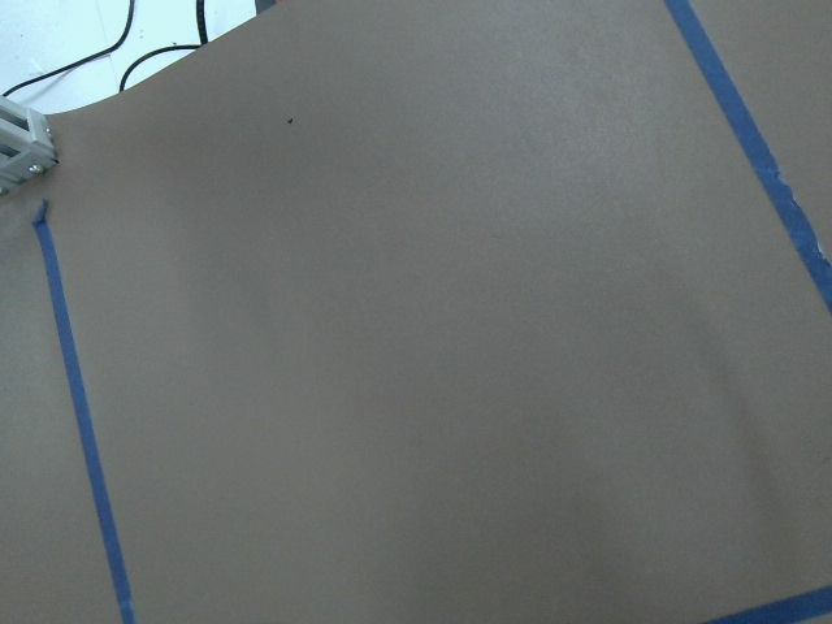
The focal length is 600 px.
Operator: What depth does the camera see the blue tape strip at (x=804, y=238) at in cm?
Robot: 27.4
